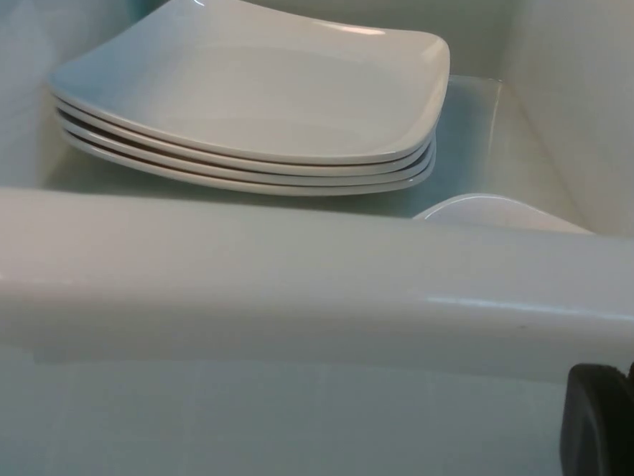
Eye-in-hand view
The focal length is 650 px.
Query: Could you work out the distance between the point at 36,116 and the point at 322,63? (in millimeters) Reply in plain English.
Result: The point at 36,116 and the point at 322,63 are 211 mm apart.
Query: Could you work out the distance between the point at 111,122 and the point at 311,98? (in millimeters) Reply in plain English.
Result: The point at 111,122 and the point at 311,98 are 143 mm apart.
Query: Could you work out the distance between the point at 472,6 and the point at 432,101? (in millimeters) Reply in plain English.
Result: The point at 472,6 and the point at 432,101 are 184 mm apart.
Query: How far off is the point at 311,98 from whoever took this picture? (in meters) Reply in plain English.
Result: In this image, the depth of the point at 311,98 is roughly 0.463 m.
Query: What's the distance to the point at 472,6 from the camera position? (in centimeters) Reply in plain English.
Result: The point at 472,6 has a depth from the camera of 57.5 cm.
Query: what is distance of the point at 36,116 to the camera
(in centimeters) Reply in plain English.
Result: The camera sees the point at 36,116 at a depth of 41.2 cm.
